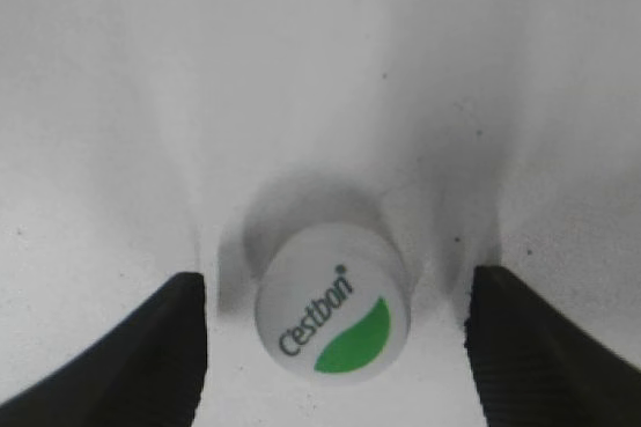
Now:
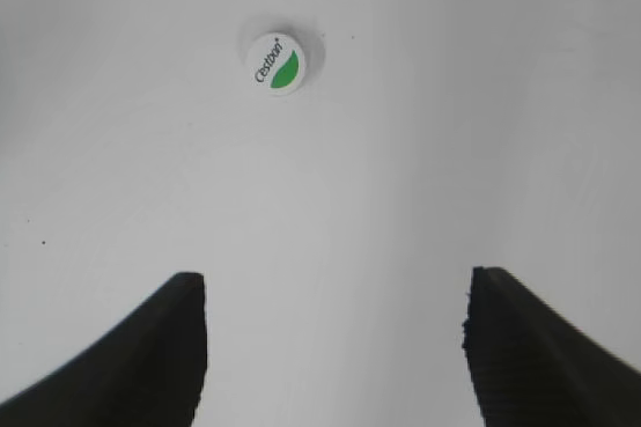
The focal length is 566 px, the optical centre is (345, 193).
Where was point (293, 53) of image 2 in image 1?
[379, 302]
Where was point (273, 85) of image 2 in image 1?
[321, 363]
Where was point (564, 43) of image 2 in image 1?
out of view
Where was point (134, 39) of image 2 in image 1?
[5, 198]
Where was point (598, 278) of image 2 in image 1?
out of view
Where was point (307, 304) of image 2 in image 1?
out of view
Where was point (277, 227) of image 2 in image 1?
out of view
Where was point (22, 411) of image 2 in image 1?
on the gripper
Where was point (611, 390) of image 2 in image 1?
on the gripper
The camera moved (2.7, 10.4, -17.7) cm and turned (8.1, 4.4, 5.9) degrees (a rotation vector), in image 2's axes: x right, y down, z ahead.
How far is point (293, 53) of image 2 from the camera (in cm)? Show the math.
Match in image 1: (379, 302)
Lens distortion: small
With the camera's turn undone = (379, 302) rotated by (-8.1, -4.4, -5.9) degrees = (352, 385)
Parallax in y = 385 − 53 = 332 px
Pixels from centre = 385 − 193 = 192 px
Depth = (focal length × move down − pixels from centre × move ahead) / parallax = (566 × 10.4 − 192 × (-17.7)) / 332 = (5886.4 − (-3398.4)) / 332 = 9284.8 / 332 = 28.0 cm
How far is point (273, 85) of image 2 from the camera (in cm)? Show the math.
Match in image 1: (321, 363)
Lens distortion: small
With the camera's turn undone = (321, 363) rotated by (-8.1, -4.4, -5.9) degrees = (298, 460)
Parallax in y = 460 − 85 = 375 px
Pixels from centre = 460 − 193 = 267 px
Depth = (focal length × move down − pixels from centre × move ahead) / parallax = (566 × 10.4 − 267 × (-17.7)) / 375 = (5886.4 − (-4725.9)) / 375 = 10612.3 / 375 = 28.3 cm
